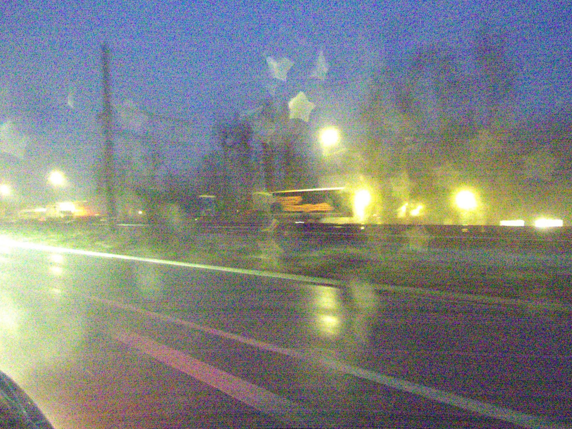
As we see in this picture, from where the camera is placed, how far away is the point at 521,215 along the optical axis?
55484 mm

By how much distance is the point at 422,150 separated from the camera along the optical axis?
4225 centimetres

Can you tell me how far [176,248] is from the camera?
1394cm

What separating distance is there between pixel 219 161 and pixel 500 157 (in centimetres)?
4486

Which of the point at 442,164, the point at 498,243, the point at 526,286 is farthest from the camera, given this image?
the point at 442,164

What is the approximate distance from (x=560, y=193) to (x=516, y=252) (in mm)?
55343

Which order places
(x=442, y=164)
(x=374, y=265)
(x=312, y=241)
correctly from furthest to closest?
(x=442, y=164), (x=312, y=241), (x=374, y=265)

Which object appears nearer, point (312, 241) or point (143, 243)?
point (312, 241)

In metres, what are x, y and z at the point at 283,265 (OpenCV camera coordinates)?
(-0.07, 1.38, 9.87)

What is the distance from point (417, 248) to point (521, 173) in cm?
3641

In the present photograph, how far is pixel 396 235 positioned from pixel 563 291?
23.0ft

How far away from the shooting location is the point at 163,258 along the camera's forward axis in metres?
12.1

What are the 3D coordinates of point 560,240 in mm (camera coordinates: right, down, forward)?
(7466, 688, 9528)

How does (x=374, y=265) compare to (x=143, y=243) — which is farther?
(x=143, y=243)

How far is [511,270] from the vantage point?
7.55 metres

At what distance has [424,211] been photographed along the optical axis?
40.2m

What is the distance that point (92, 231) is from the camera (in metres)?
24.4

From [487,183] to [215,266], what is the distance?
146 feet

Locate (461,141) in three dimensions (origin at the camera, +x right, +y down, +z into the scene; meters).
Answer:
(21.22, -8.62, 42.63)

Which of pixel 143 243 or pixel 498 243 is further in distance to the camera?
pixel 143 243

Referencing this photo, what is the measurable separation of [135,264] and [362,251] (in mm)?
7340

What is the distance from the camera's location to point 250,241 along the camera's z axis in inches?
582

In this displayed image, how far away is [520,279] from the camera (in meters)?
6.81
